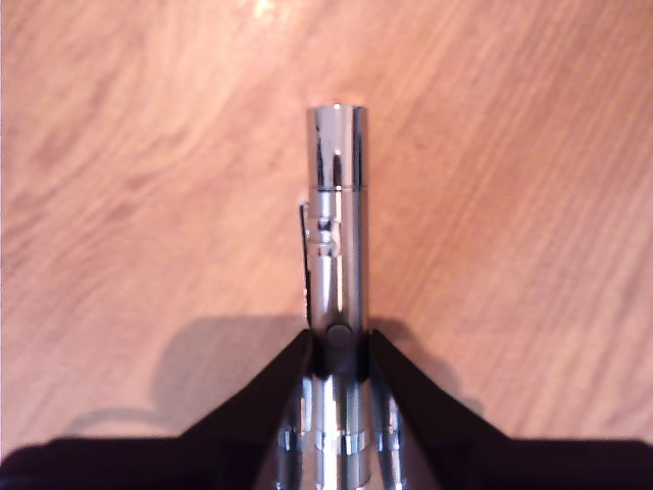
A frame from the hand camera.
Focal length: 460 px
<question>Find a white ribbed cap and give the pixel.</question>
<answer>no white ribbed cap visible</answer>
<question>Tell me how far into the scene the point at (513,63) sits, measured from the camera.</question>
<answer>approximately 13.8 cm</answer>
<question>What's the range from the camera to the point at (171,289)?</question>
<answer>approximately 13.9 cm</answer>
